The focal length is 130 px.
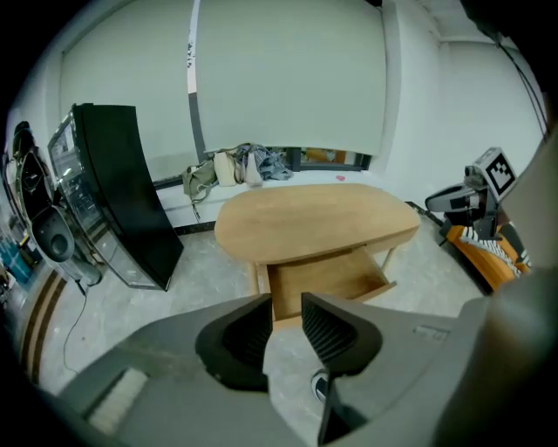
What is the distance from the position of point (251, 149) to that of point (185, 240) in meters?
0.941

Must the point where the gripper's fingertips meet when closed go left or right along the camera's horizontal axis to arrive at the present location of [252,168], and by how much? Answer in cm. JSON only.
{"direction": "left", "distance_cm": 20.1}

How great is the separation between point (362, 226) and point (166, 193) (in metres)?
1.413

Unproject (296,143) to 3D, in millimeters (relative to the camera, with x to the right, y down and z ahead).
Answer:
(122, -693, 1023)

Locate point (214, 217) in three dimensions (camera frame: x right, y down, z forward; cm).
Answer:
(-56.9, -5.2, 104.2)

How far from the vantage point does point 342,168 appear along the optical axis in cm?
134.6

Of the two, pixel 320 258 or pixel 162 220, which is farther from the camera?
pixel 162 220

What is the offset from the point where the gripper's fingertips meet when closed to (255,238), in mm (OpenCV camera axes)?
(-82, -11, 259)

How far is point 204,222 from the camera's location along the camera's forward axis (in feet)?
3.404

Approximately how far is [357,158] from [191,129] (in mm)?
1742

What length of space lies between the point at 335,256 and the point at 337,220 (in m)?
0.128

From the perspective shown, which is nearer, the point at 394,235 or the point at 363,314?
the point at 363,314

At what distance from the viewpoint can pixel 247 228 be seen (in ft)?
1.339

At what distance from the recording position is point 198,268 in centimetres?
78.4

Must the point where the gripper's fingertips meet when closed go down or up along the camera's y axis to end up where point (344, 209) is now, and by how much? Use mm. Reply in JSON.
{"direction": "up", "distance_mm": 110}

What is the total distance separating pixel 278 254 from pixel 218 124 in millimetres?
1129

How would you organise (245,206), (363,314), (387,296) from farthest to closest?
(387,296) → (245,206) → (363,314)

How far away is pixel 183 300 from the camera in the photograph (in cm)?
59.3

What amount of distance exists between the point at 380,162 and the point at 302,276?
4.786 feet

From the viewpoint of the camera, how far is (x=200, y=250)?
921mm

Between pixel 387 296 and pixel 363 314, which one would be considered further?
pixel 387 296

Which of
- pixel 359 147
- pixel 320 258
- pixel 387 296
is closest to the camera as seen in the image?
pixel 320 258

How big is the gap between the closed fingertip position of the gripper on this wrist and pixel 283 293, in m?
0.275

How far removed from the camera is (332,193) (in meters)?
0.638

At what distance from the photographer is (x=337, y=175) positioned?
44.05 inches

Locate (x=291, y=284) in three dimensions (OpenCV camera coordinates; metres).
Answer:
(0.029, 0.178, 0.366)

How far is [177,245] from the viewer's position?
32.72 inches
